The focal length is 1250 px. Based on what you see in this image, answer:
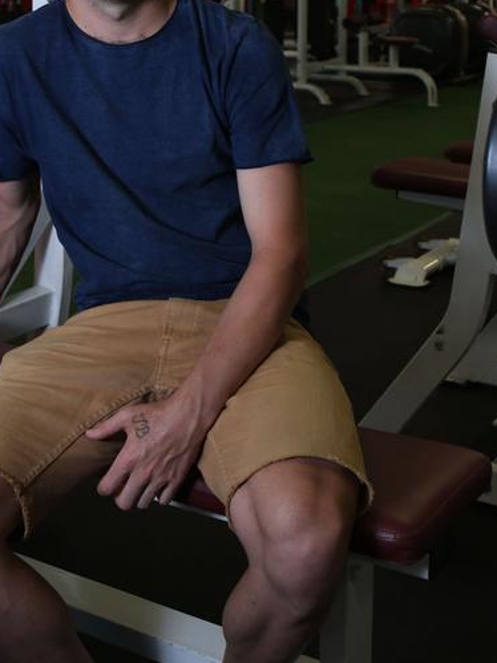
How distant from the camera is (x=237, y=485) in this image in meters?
1.30

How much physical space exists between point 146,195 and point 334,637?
22.1 inches

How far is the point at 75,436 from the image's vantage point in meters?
1.41

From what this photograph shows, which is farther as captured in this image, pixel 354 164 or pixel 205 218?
pixel 354 164

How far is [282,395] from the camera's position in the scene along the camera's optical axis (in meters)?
1.38

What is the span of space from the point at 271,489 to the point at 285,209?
368 mm

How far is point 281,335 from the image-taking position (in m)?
1.48

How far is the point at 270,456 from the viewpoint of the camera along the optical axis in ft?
4.26

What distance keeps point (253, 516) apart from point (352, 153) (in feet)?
16.2

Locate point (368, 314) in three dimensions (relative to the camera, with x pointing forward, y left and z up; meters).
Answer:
(3.43, -0.33, 0.05)

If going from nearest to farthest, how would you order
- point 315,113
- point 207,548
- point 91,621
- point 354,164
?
point 91,621
point 207,548
point 354,164
point 315,113

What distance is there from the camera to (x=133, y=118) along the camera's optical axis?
1.50 meters

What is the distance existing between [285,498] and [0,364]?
511mm

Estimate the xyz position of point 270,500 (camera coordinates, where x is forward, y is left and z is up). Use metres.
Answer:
(1.26, -0.02, -0.17)

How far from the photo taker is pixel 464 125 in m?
7.16

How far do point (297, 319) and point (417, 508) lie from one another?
38 centimetres

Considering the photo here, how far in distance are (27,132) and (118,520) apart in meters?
0.87

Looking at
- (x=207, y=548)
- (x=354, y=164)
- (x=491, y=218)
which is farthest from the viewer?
(x=354, y=164)

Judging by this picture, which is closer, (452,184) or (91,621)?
(91,621)

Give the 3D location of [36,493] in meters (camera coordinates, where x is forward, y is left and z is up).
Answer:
(1.37, 0.23, -0.18)

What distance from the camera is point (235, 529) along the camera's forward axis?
4.30 ft

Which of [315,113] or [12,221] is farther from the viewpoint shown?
[315,113]

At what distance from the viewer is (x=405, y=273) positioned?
147 inches
